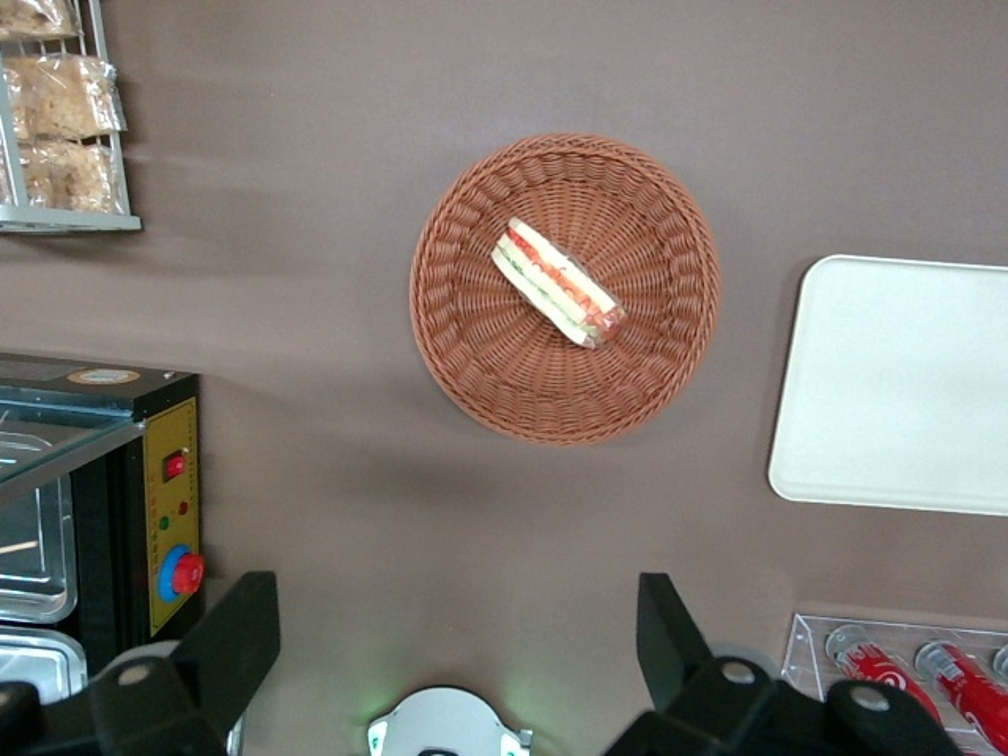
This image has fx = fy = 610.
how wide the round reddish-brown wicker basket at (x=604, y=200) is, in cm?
28.9 centimetres
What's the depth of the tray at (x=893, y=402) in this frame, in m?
0.646 metres
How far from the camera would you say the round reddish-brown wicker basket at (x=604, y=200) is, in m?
0.597 metres
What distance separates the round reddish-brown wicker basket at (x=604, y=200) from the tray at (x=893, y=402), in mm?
377 millimetres
